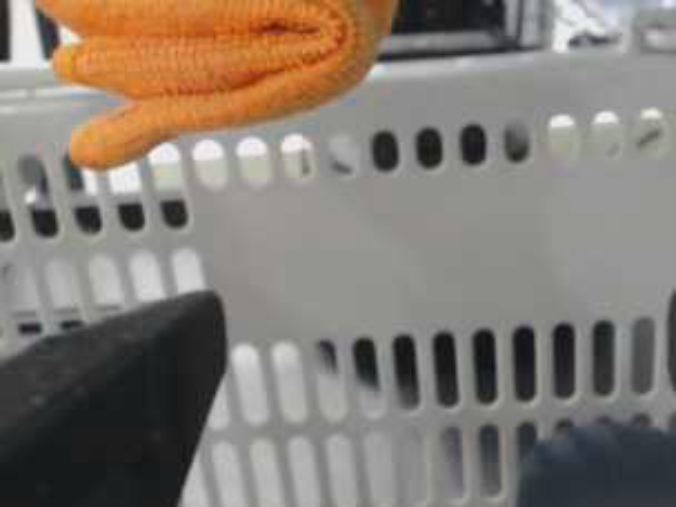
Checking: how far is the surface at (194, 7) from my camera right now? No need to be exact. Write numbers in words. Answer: Twenty-six centimetres.
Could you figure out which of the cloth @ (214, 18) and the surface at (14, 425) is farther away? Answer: The cloth @ (214, 18).
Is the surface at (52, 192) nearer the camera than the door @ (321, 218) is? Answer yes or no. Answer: Not in view.
